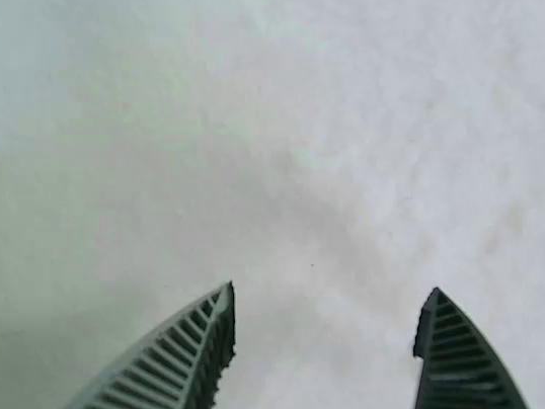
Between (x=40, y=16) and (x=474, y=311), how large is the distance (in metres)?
0.186

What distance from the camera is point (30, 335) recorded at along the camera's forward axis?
0.530 ft

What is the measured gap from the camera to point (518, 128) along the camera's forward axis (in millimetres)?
156

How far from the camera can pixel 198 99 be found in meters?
0.164

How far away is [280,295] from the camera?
0.515 feet

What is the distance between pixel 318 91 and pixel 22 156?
11.0 cm

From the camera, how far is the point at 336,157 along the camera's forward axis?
0.522 ft

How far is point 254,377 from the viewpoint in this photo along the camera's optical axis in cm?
15.6

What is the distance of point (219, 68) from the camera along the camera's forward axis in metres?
0.164

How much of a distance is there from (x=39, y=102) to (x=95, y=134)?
0.081ft

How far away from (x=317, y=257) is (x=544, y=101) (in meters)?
0.092

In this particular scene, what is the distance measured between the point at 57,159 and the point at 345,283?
0.112m

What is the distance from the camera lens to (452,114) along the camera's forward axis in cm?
15.8

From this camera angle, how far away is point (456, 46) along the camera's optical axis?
0.522 feet

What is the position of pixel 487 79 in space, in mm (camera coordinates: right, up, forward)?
(73, 42, 158)

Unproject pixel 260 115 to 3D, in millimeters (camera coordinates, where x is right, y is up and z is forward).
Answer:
(-4, 31, 162)

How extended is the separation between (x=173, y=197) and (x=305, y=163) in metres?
0.048

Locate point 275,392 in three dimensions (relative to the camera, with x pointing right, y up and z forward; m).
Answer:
(0.001, -0.064, 0.155)
